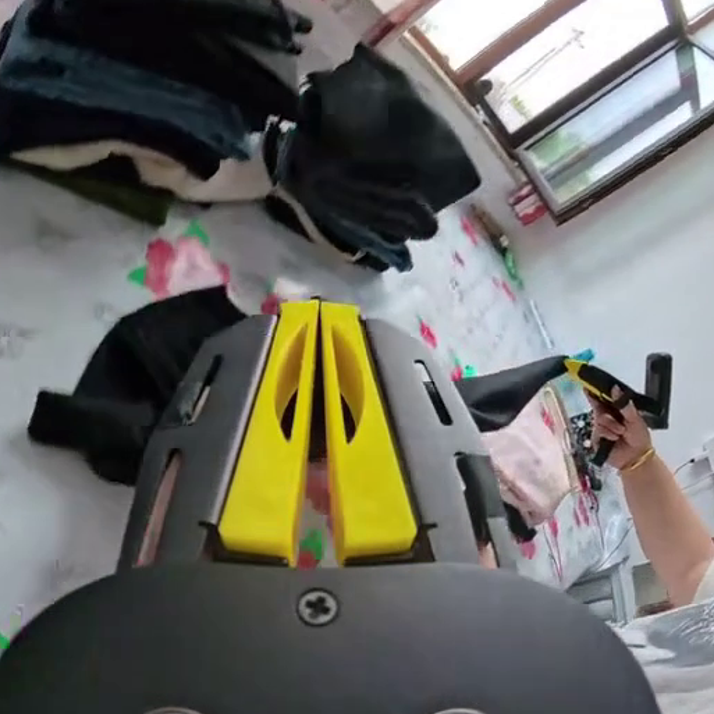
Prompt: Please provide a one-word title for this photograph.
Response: Laundry

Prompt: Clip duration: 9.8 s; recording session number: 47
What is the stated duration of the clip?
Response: The stated duration of the clip is 9.8 seconds.

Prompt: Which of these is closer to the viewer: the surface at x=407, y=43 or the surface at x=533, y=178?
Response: surface at x=407, y=43

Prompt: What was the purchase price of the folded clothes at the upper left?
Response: The photograph cannot show this.

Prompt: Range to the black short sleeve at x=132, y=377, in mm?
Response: 375

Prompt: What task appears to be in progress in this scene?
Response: A person appears to be handling or folding clothes with hand-held grippers.

